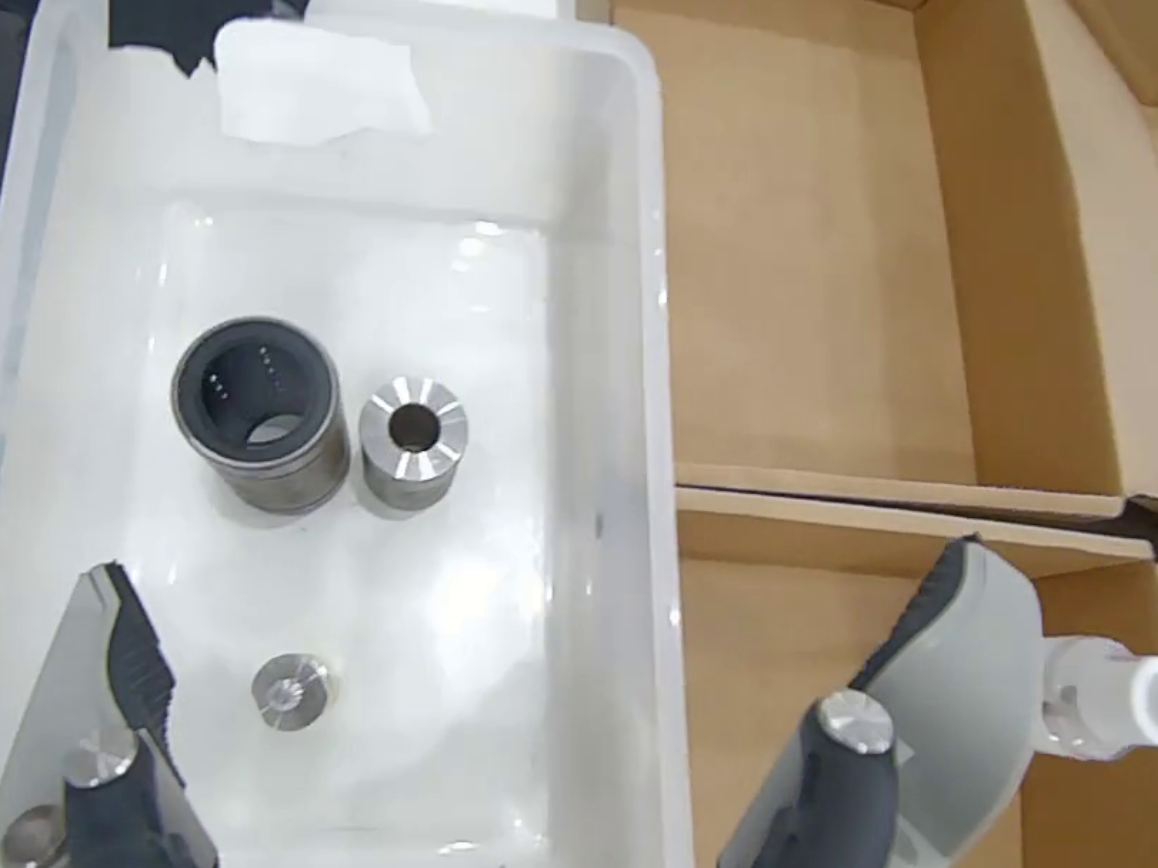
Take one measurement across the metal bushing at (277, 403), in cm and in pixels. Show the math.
True size ≈ 4.9 cm
Edges: (213, 464), (328, 357)
Apparent size = √((328 - 213)² + (464 - 357)²) = 157 px
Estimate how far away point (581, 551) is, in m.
0.26
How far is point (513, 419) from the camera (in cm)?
30.1
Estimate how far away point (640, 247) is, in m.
0.21
